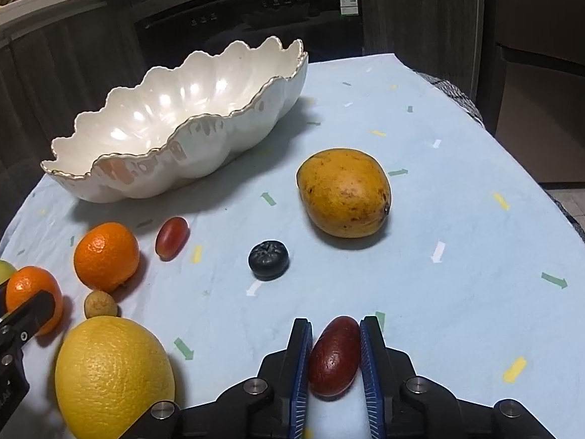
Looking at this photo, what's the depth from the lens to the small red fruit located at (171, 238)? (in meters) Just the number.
0.175

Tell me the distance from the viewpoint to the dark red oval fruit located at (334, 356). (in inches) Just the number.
4.1

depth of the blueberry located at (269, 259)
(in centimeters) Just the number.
15.4

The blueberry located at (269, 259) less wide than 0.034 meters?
Yes

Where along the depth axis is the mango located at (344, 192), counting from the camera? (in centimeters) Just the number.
15.0

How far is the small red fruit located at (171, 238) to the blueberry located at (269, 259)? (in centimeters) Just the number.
7.3

